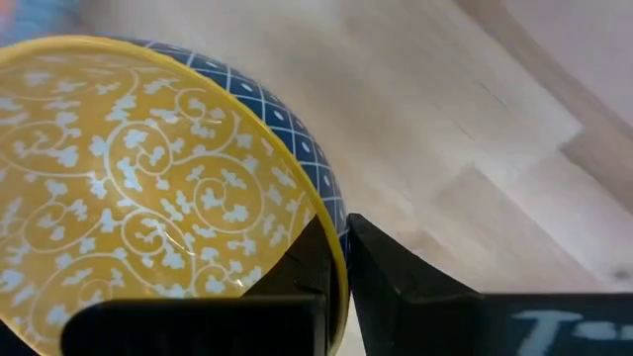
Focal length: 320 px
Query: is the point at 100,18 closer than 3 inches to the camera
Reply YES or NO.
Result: NO
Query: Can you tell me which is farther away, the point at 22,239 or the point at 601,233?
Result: point at 601,233
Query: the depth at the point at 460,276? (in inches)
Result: 7.6
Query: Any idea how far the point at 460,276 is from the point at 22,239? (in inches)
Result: 8.4
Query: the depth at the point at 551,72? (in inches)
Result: 5.6
